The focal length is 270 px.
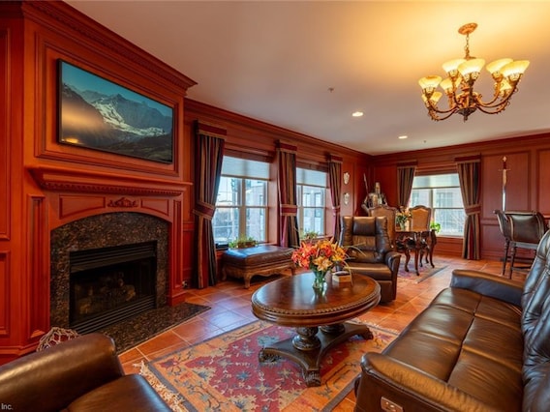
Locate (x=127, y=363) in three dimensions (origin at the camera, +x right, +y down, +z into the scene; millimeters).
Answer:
(-1164, 1246, 2229)

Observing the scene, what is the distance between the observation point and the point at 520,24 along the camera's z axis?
2.14 meters

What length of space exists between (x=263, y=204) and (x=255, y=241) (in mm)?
822

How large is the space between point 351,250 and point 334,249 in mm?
1703

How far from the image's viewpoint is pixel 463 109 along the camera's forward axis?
261 cm

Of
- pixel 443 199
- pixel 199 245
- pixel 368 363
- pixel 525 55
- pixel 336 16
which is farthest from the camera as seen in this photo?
pixel 443 199

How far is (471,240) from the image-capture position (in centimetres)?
611

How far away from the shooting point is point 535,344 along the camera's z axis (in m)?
1.26

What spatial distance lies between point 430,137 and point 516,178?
6.70 feet

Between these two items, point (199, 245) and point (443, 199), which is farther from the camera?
point (443, 199)

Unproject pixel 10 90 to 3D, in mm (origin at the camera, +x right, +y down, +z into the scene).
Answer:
(-1970, -863, 2145)

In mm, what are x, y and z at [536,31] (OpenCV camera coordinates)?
(2223, -1482, 2209)

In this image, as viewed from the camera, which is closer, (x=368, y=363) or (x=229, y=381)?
(x=368, y=363)

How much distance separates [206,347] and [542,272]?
2619 millimetres

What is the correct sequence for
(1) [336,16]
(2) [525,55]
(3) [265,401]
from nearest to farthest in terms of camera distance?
(3) [265,401]
(1) [336,16]
(2) [525,55]

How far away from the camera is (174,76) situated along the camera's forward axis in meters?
3.20

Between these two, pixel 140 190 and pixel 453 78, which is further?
pixel 140 190

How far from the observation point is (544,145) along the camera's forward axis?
5.31m

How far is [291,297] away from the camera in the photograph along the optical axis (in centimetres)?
211

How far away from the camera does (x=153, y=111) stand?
3.12 meters

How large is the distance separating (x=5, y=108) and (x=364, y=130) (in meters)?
4.96

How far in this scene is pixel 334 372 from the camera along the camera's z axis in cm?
202

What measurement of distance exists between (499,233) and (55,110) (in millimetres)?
7790
